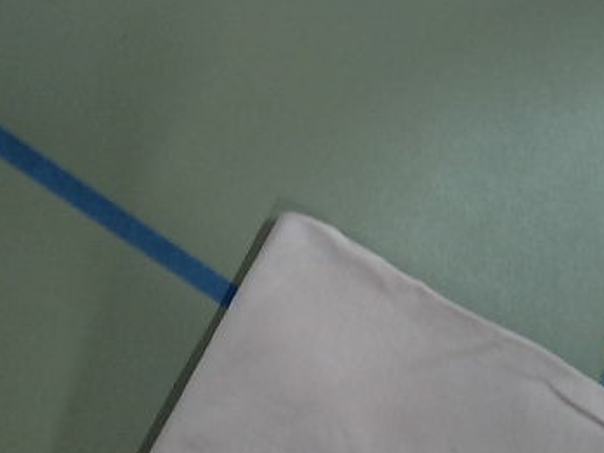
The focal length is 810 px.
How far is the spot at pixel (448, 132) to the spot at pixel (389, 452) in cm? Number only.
14.6

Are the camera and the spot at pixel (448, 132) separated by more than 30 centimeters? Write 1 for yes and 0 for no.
1

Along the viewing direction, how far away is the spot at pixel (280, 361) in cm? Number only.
32.6

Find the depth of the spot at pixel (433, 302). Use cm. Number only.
35.5

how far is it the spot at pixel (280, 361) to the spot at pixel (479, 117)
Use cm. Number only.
15.3

